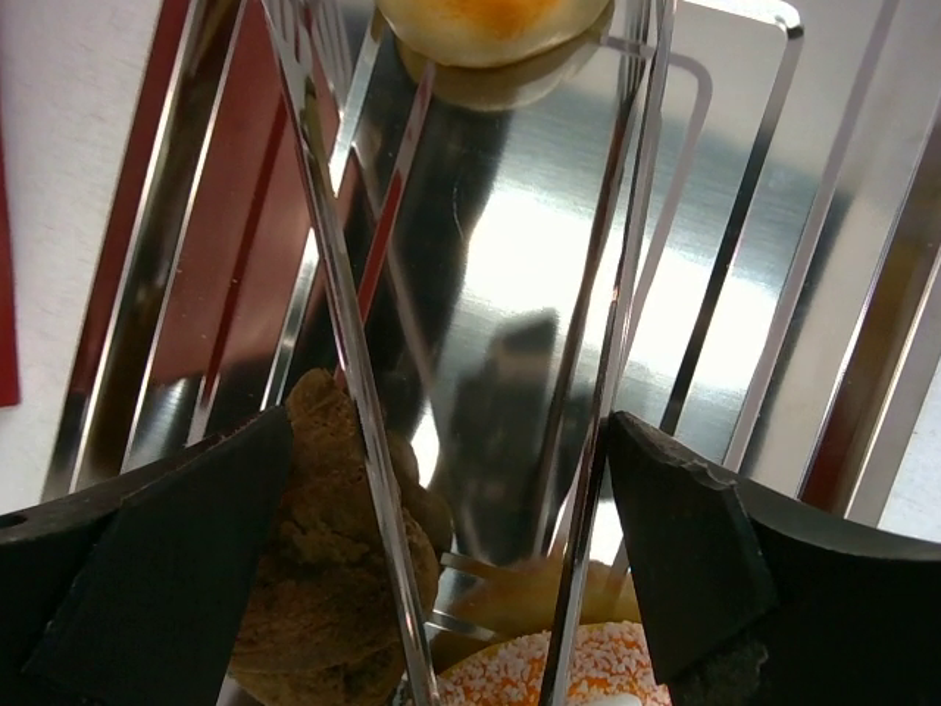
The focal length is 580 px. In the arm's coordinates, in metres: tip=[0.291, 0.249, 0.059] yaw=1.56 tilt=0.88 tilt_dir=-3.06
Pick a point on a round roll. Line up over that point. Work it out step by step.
Round roll: at (493, 22)
Spot straight below the gripper: (466, 410)
Gap right in the picture ~ 0.011 m
Gap up in the picture ~ 0.108 m
Picture right, in the arm's axes = (cos(yaw), sin(yaw)) = (cos(1.56), sin(1.56)) = (0.011, 1.000)
Picture up, in the arm's axes = (-sin(yaw), cos(yaw)) = (-1.000, 0.011)
Move = gap right * picture right + gap up * picture up = 0.011 * (0.011, 1.000) + 0.108 * (-1.000, 0.011) = (-0.108, 0.012) m
Goal = tip + move = (0.291, 0.249) + (-0.108, 0.012) = (0.183, 0.261) m
Length of the move = sqrt((-0.108)**2 + 0.012**2) = 0.109 m
Lined up already (within 0.02 m)? 0.109 >= 0.02, so no
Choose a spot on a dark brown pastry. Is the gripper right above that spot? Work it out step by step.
Dark brown pastry: at (324, 590)
Spot straight below the gripper: (466, 410)
Gap right in the picture ~ -0.032 m
Gap up in the picture ~ -0.044 m
Picture right, in the arm's axes = (cos(yaw), sin(yaw)) = (cos(1.56), sin(1.56)) = (0.011, 1.000)
Picture up, in the arm's axes = (-sin(yaw), cos(yaw)) = (-1.000, 0.011)
Move = gap right * picture right + gap up * picture up = -0.032 * (0.011, 1.000) + (-0.044) * (-1.000, 0.011) = (0.044, -0.032) m
Goal = tip + move = (0.291, 0.249) + (0.044, -0.032) = (0.335, 0.217) m
Length of the move = sqrt(0.044**2 + (-0.032)**2) = 0.054 m
Lined up (within 0.02 m)? 0.054 >= 0.02, so no
